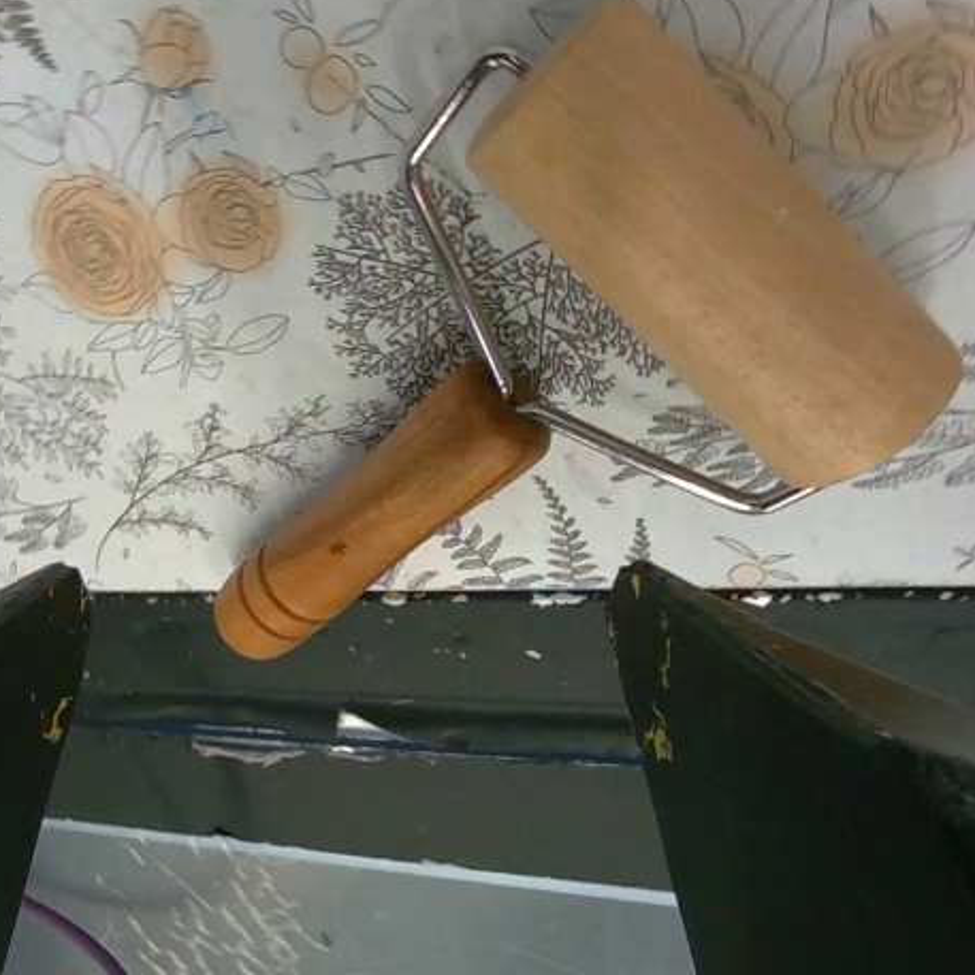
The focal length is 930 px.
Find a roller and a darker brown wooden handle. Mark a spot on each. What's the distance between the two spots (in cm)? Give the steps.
Roller: pixel (619, 152), depth: about 15.6 cm
Darker brown wooden handle: pixel (461, 446), depth: about 20.8 cm
Offset in the image plane: about 5.3 cm
Depth offset = 20.8 - 15.6 = 5.2 cm
Total distance = sqrt(offset in the image plane^2 + depth offset^2) = sqrt(5.3^2 + 5.2^2) = 7.4 cm
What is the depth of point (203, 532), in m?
0.286
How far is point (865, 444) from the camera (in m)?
0.167
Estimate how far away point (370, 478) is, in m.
0.228
